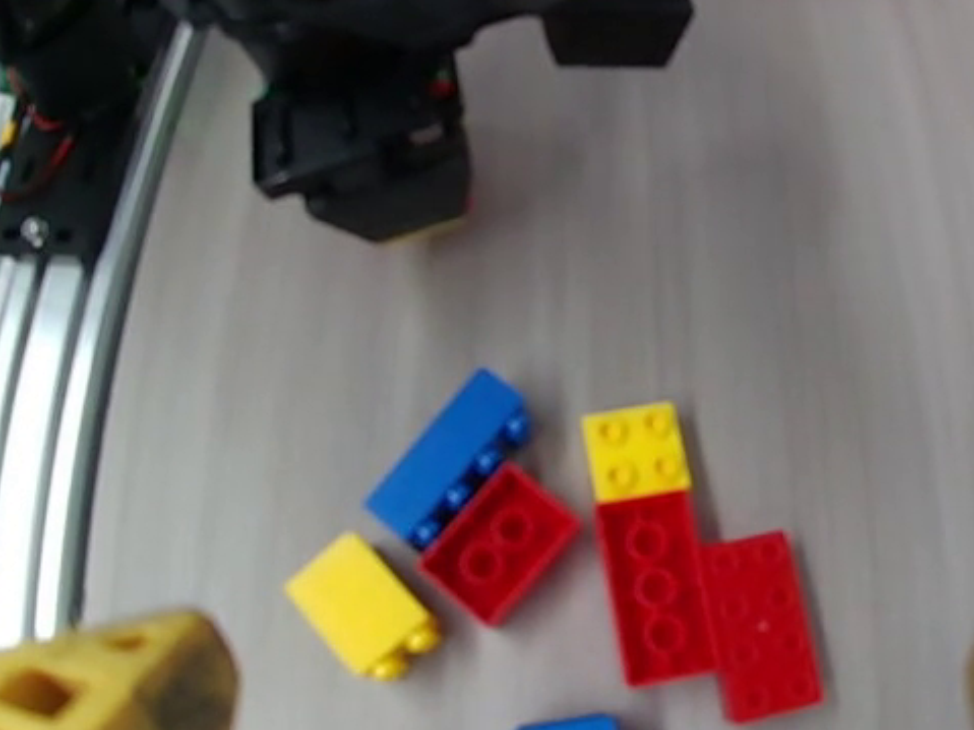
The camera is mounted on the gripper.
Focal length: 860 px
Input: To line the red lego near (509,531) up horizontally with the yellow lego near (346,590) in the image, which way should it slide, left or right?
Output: left
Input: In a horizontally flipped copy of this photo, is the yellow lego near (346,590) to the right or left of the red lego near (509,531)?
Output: right
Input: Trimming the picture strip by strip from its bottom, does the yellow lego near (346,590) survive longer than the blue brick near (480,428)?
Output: no
